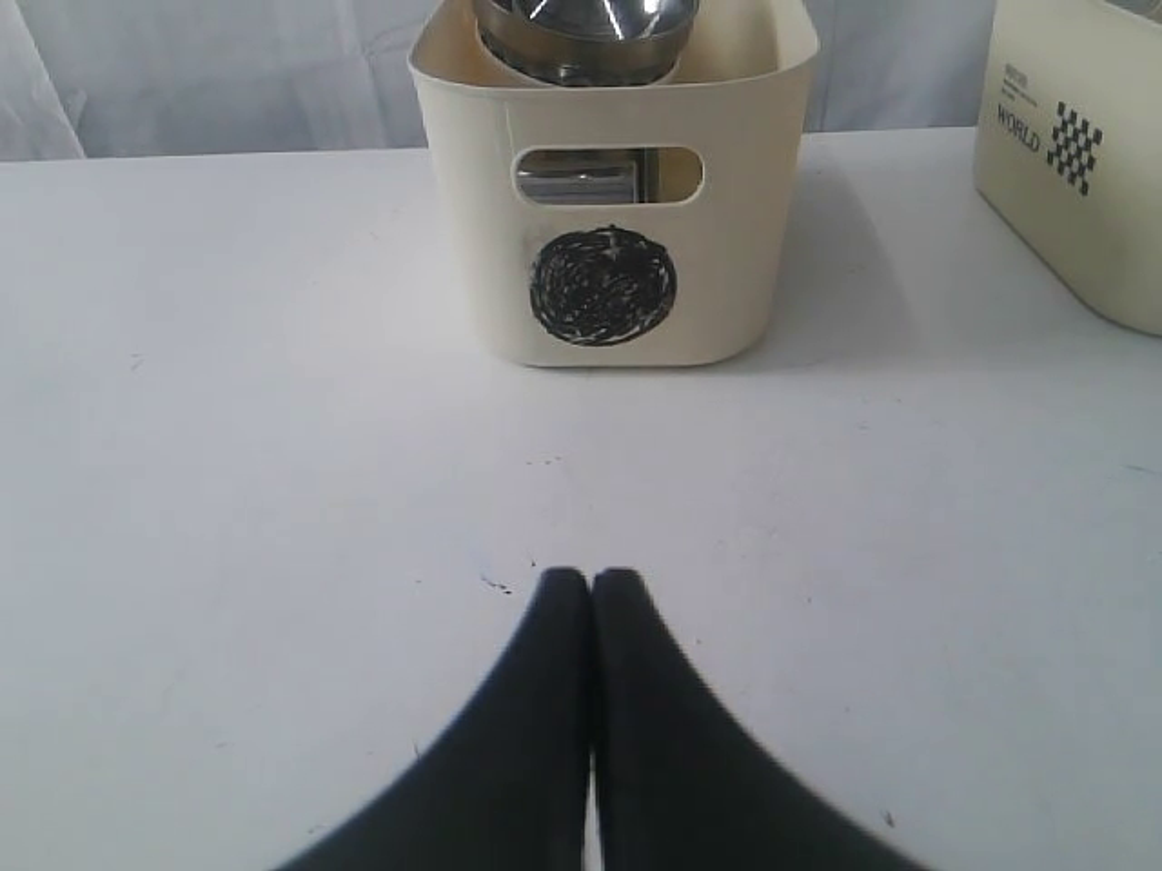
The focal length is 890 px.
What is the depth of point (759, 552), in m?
0.338
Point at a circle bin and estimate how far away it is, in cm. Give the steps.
Location: (659, 282)
Endpoints: (438, 183), (794, 183)
Apparent size = 794 - 438 = 356 px
Real size ≈ 15.7 cm
Distance from the camera = focal length · real size / apparent size = 890 · 15.7 / 356 = 39.2 cm
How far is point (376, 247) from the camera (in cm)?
56.7
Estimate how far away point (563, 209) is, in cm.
38.2
